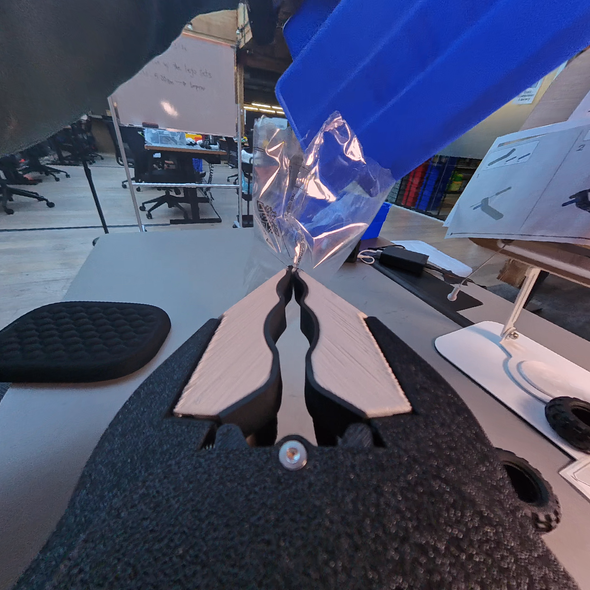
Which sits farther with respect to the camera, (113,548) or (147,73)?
(147,73)

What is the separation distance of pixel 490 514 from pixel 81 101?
335 millimetres

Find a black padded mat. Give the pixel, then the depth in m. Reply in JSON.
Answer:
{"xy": [79, 339], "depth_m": 0.286}

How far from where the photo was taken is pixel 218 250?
59.0cm

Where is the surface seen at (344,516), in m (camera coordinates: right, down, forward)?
(0.009, 0.039, 0.043)

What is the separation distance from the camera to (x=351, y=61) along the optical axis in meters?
0.122

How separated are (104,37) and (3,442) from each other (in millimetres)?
333

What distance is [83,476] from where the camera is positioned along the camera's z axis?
52 millimetres

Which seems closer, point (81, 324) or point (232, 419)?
point (232, 419)

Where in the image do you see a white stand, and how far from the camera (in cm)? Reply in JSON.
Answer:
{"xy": [500, 355], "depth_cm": 34.9}

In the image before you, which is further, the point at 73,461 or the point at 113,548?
the point at 73,461

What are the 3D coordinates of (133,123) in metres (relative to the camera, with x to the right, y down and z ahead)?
(-1.218, -1.286, 1.877)

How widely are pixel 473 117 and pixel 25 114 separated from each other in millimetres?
314

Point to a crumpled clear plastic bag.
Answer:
[307,197]

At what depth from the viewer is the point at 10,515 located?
17.0 cm

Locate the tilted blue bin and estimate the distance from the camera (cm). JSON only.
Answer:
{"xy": [432, 72], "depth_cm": 12.5}

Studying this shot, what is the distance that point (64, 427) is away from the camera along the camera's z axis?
222 millimetres

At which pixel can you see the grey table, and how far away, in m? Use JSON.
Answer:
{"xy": [178, 255], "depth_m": 0.546}

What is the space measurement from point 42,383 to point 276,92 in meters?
0.342

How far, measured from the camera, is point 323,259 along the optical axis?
0.151 meters

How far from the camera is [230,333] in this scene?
8.8 cm

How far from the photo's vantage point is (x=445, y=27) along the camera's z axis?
114mm
